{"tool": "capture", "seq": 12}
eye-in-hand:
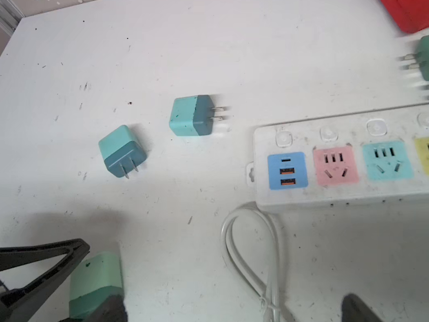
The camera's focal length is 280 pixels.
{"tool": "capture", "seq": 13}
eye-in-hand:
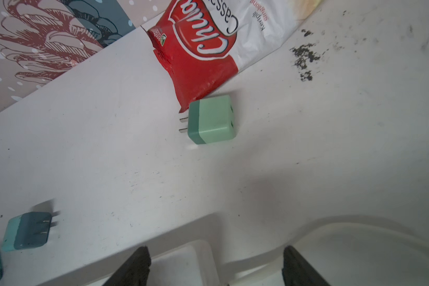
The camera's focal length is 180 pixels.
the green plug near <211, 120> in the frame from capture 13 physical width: 4.8 cm
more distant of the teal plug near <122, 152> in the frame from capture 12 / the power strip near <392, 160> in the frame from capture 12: the teal plug
